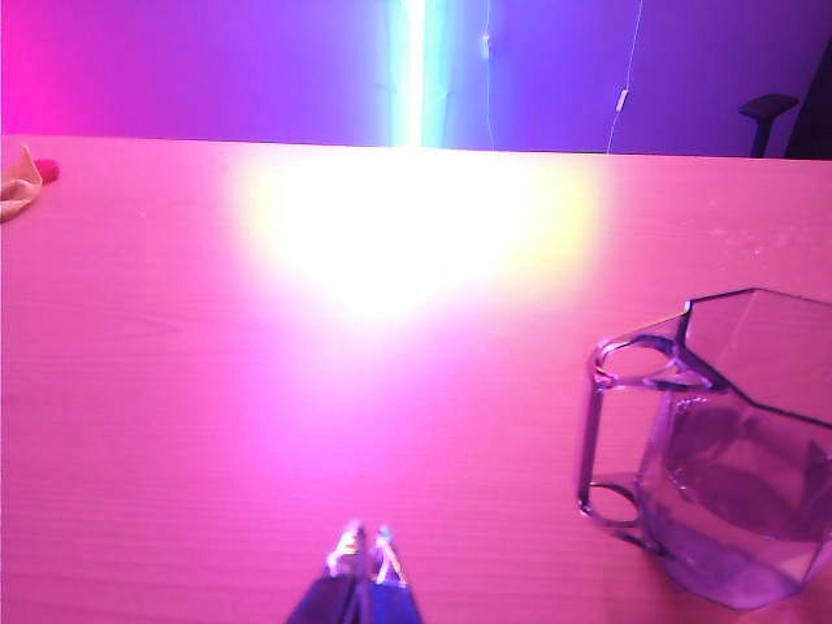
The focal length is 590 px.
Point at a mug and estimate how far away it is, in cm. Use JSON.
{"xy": [729, 490], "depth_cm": 19.2}
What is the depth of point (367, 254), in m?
0.469
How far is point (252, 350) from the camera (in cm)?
36.0
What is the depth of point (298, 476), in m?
0.279
